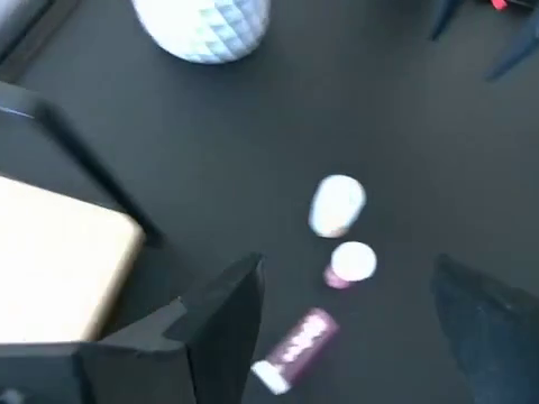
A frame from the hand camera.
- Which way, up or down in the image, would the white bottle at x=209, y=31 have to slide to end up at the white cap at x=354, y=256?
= down
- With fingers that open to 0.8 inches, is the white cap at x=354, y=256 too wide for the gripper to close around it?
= yes
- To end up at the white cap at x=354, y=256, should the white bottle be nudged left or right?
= right
